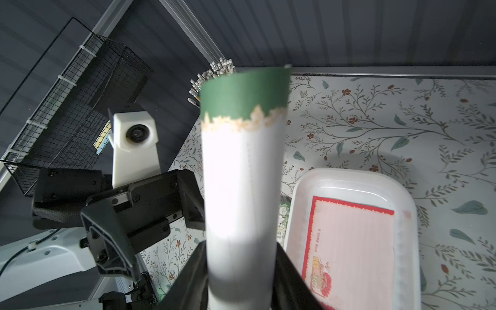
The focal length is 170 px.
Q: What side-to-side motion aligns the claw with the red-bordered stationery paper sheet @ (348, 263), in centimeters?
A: Right: 17.9 centimeters.
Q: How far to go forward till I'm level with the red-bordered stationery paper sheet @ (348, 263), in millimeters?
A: 120 millimeters.
